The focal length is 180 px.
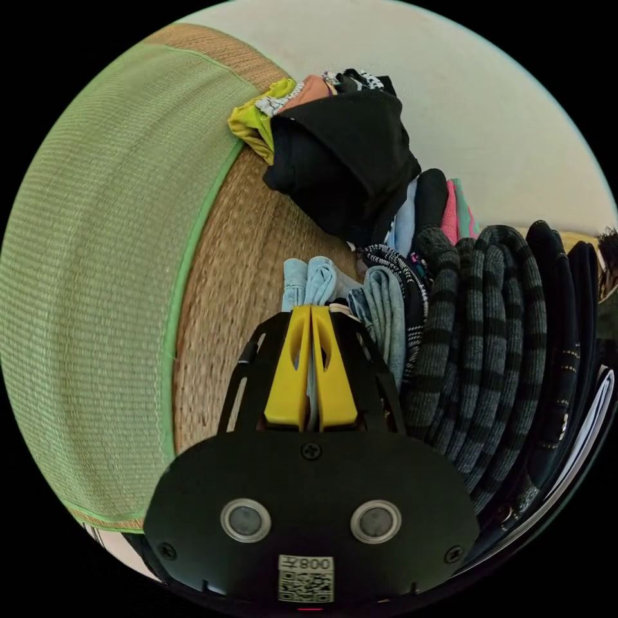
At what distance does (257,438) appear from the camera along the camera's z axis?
0.05m
